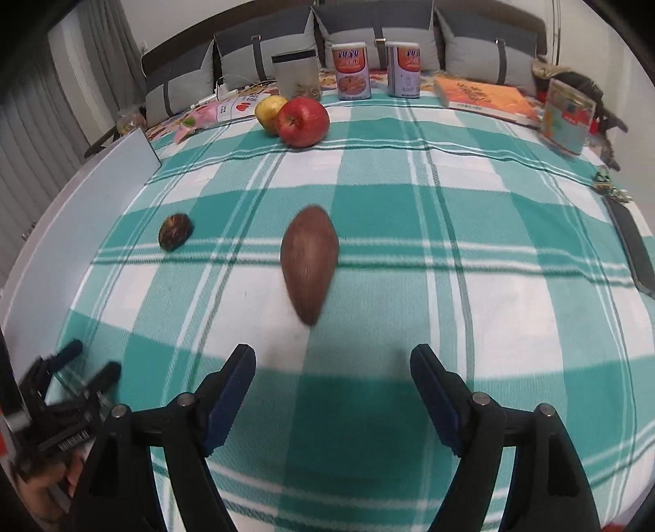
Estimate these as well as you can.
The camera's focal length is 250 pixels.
Q: Moving your eyes upward from the bottom of the picture, which do you hit first: the long brown pointed fruit near <310, 262> or the orange book?
A: The long brown pointed fruit.
Q: First claim: the orange book is not nearer the camera than the long brown pointed fruit near <310, 262>. Second claim: the long brown pointed fruit near <310, 262> is not nearer the camera than the orange book. Which is mistaken, the first claim or the second claim?
A: The second claim.
Q: Explaining to a person looking back at the camera: is the orange book on their right or left relative to the long brown pointed fruit near <310, 262>?
A: Left.
Q: To line the long brown pointed fruit near <310, 262> up vertically with the orange book in the picture, must the long brown pointed fruit near <310, 262> slide to the right?
A: Yes.
